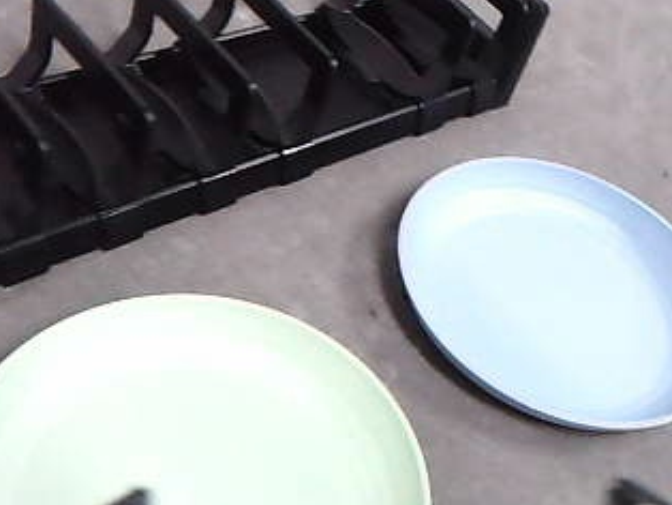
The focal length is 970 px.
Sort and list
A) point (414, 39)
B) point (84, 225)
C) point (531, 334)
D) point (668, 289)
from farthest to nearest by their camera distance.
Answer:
point (414, 39) → point (668, 289) → point (531, 334) → point (84, 225)

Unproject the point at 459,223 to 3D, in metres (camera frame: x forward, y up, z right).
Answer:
(0.584, 0.017, 0.074)

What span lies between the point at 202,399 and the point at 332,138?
0.194 meters

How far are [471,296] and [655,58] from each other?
1.124 feet

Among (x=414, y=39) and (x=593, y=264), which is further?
(x=414, y=39)

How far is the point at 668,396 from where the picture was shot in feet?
1.725

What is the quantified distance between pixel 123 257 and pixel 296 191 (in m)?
0.114

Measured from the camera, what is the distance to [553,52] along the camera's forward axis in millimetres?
748

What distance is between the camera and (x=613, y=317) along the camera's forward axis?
0.563 metres

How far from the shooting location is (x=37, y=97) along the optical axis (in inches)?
21.14

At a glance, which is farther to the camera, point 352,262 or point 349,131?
point 349,131

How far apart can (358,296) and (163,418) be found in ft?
0.441

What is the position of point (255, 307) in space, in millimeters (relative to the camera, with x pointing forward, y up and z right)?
(473, -27, -39)

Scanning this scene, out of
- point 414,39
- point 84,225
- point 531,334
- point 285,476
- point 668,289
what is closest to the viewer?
point 285,476

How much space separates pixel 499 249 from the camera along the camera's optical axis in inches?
22.78

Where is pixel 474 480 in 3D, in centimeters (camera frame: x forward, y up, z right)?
(46.3, -11.1, 6.7)

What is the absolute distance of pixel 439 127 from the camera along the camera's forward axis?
64.9cm

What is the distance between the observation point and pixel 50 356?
0.435 metres

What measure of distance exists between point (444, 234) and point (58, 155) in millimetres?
218

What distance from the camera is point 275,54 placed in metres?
0.629

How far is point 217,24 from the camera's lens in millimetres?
604

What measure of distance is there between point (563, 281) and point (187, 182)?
8.90 inches

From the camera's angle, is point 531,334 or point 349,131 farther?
point 349,131
